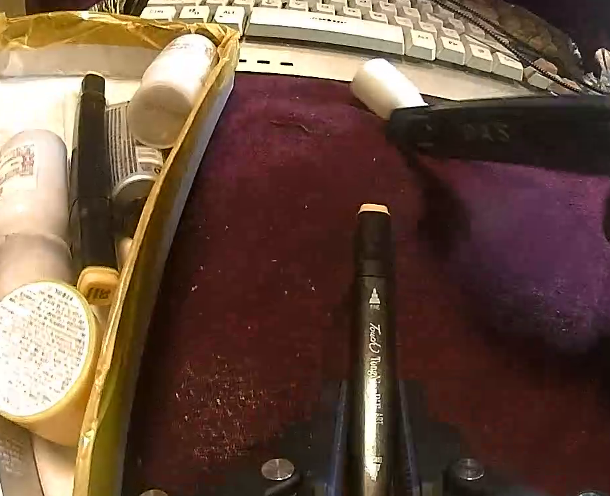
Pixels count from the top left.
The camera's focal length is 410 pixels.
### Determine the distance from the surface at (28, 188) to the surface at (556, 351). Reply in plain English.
The estimated distance from the surface at (556, 351) to the surface at (28, 188) is 21.5 centimeters.

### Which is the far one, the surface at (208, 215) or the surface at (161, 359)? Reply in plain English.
Given the surface at (208, 215) and the surface at (161, 359), the farther one from the lens is the surface at (208, 215).

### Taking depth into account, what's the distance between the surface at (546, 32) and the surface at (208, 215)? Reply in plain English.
Taking depth into account, the surface at (546, 32) and the surface at (208, 215) are 35.0 centimeters apart.

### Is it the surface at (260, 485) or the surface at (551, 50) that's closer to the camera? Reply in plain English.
In the depth comparison of the surface at (260, 485) and the surface at (551, 50), the closer one is the surface at (260, 485).

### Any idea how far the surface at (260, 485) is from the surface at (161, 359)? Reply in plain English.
The surface at (161, 359) lies at a distance from the surface at (260, 485) of about 6.8 centimeters.

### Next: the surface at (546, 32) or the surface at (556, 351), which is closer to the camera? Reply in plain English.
Of the surface at (546, 32) and the surface at (556, 351), nearest the camera position is the surface at (556, 351).

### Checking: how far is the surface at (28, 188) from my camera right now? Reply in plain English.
The distance from the camera to the surface at (28, 188) is 11.8 centimeters.

